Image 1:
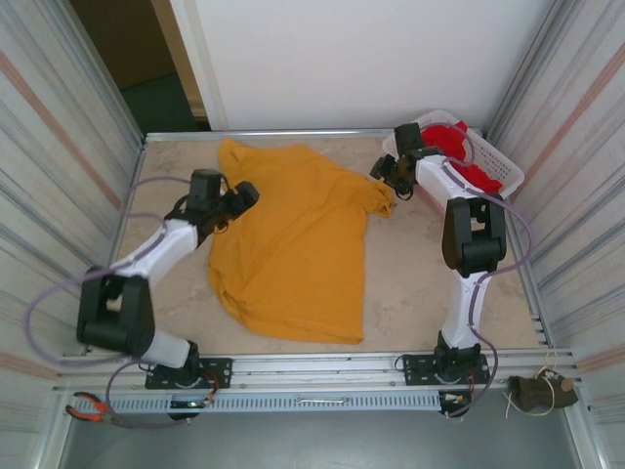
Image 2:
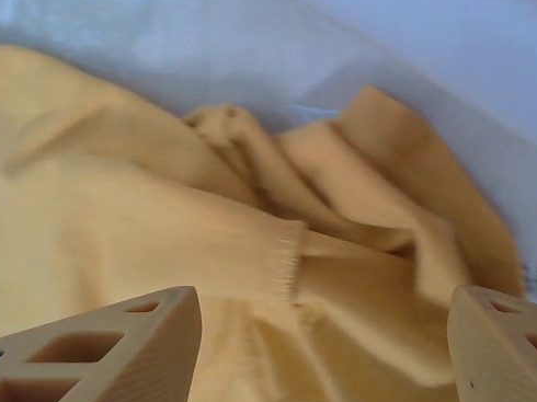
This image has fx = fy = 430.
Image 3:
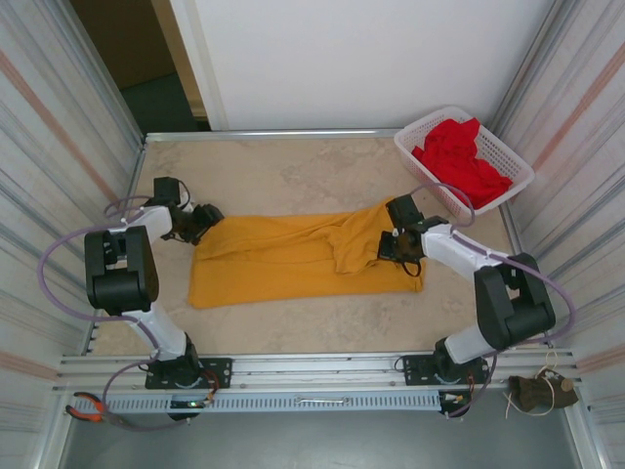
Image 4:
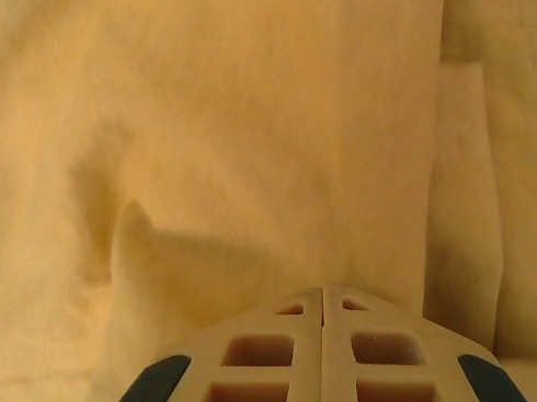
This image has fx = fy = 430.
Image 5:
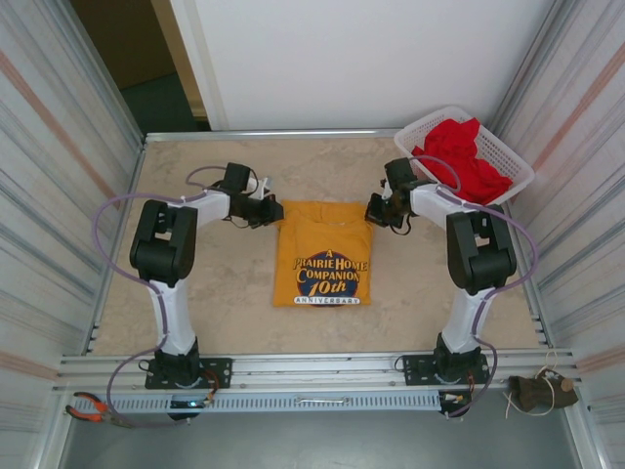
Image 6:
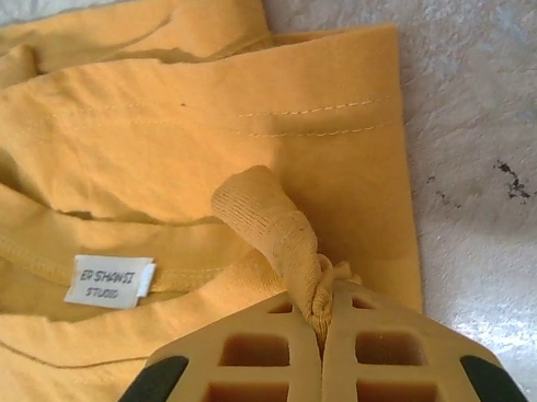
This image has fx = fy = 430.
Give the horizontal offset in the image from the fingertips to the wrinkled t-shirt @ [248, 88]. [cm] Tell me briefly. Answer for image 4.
About 1.9 cm to the left, I think.
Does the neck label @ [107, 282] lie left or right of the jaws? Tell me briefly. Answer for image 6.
Pretty sure it's left.
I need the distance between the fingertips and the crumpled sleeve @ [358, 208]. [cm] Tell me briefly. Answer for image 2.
About 5.2 cm.
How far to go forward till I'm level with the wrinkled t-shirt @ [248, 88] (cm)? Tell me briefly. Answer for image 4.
3.2 cm ahead.
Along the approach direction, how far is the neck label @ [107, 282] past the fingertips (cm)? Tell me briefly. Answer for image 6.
The neck label @ [107, 282] is 3.9 cm ahead.
